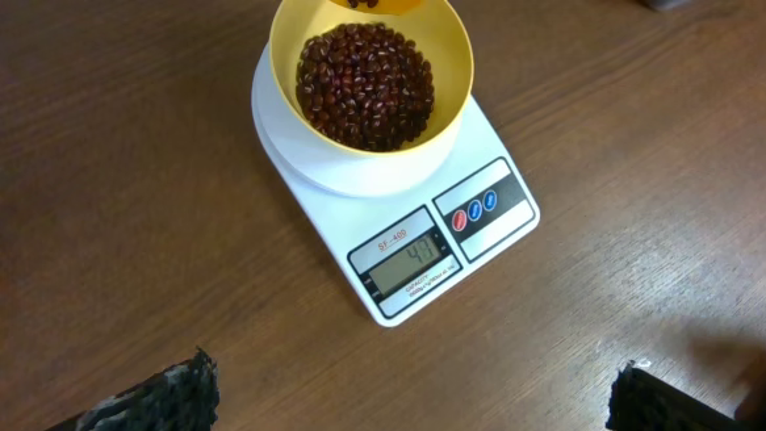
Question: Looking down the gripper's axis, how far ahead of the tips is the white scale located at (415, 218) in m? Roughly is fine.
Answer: roughly 0.21 meters

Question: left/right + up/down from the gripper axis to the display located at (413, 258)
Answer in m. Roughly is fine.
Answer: 0.01 meters left, 0.08 meters down

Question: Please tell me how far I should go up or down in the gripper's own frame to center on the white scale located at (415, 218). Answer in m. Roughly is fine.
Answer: 0.05 meters down

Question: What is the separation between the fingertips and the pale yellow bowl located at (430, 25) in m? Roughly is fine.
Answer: roughly 0.25 meters

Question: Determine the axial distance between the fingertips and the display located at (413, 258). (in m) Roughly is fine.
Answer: roughly 0.20 meters

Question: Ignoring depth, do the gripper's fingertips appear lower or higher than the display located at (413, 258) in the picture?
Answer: lower

